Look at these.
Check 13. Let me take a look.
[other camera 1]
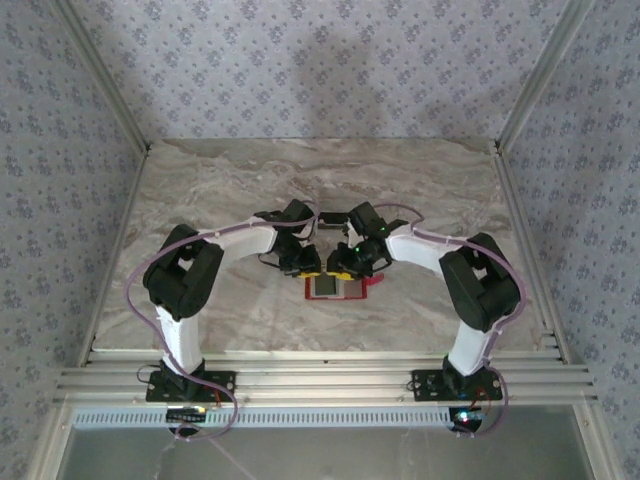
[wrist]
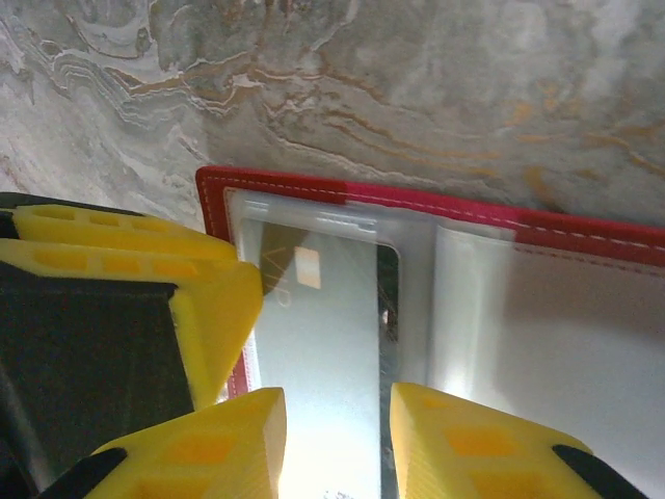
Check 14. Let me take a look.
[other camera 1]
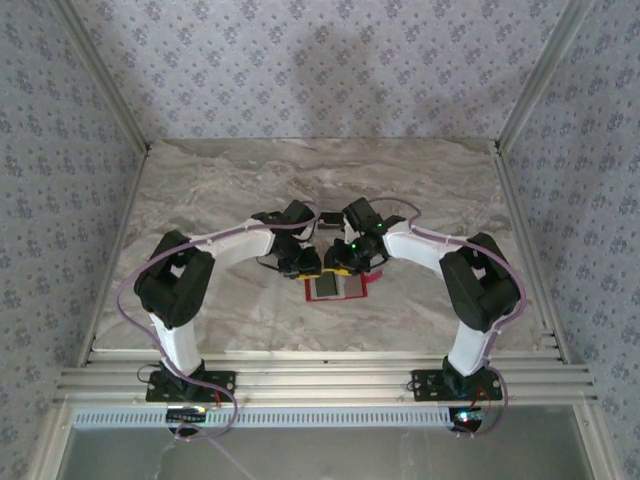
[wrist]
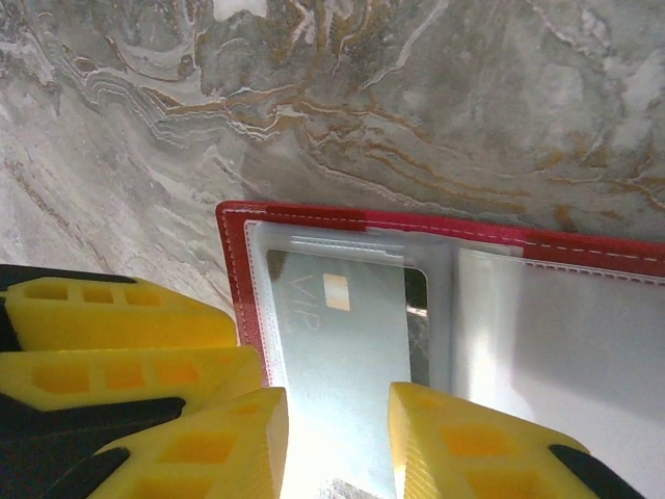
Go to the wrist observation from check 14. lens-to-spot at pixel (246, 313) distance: 157 millimeters
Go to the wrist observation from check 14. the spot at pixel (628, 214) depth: 82 millimeters
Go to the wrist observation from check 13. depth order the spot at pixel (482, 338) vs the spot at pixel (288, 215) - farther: the spot at pixel (288, 215)
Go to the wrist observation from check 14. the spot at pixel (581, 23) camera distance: 76 millimeters
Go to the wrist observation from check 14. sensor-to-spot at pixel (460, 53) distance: 89 millimeters
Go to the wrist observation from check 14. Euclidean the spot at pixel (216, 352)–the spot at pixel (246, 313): 47 millimeters
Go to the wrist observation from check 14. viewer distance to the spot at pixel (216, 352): 110 millimeters
